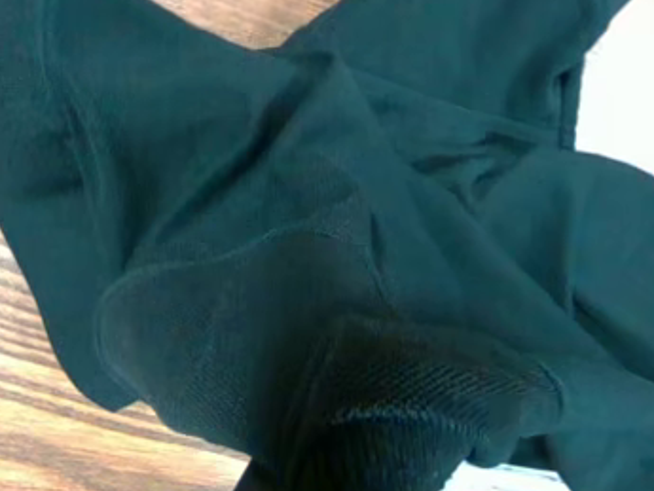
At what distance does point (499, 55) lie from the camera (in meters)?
0.279

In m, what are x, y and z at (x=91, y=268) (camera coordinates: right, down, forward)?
(-0.097, 0.009, 0.249)

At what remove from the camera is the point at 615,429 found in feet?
0.911

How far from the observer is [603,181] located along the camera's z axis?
0.319 metres

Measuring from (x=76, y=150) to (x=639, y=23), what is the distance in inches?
11.39

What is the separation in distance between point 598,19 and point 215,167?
174mm

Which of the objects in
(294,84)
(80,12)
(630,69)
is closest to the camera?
(80,12)

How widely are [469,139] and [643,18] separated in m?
0.125

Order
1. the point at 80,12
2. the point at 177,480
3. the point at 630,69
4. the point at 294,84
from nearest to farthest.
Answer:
1. the point at 80,12
2. the point at 294,84
3. the point at 177,480
4. the point at 630,69

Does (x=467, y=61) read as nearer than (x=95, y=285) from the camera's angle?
No

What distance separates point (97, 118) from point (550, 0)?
19.3cm

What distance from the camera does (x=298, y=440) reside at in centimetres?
8.6

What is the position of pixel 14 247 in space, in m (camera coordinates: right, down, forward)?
(-0.130, 0.001, 0.250)

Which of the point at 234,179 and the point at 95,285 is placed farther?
the point at 95,285

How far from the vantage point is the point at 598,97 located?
0.330 m

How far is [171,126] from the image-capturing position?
226mm

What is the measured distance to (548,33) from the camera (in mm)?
272

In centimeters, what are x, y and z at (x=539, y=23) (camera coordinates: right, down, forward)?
(9.2, -9.6, 27.0)

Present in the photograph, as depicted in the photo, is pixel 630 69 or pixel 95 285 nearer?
pixel 95 285

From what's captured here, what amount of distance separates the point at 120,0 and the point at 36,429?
192 millimetres

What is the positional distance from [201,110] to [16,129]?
0.230ft

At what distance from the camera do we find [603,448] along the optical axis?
29.0 cm

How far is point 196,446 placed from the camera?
30.5cm
